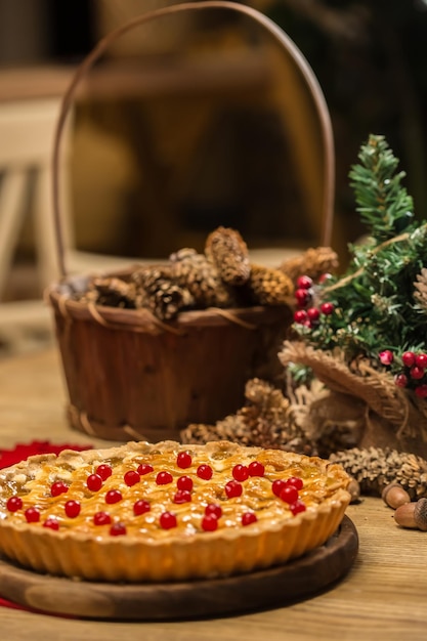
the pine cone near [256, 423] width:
0.06 m
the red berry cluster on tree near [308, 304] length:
0.04 m
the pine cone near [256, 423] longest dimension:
0.10 m
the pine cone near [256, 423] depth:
1.40 m
